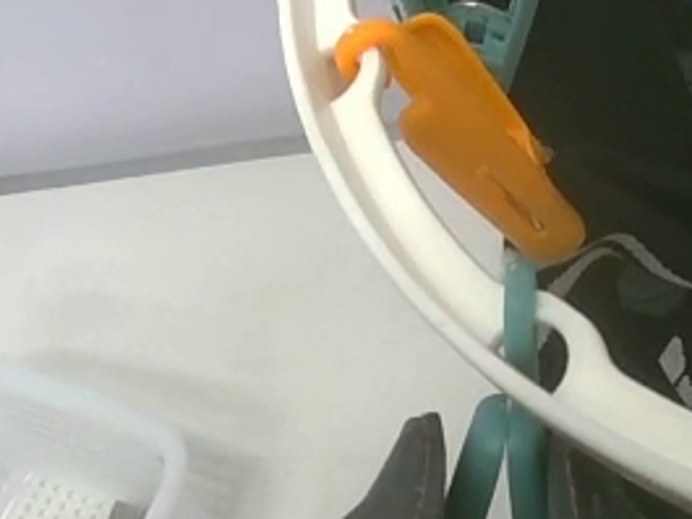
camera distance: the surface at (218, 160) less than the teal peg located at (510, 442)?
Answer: no
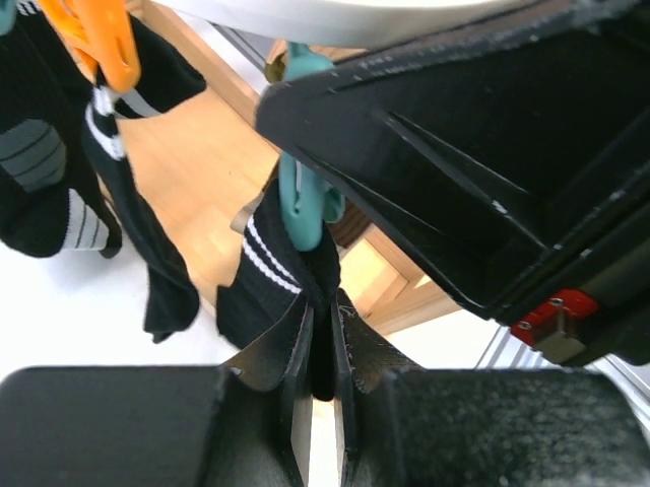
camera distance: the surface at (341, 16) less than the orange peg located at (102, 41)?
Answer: yes
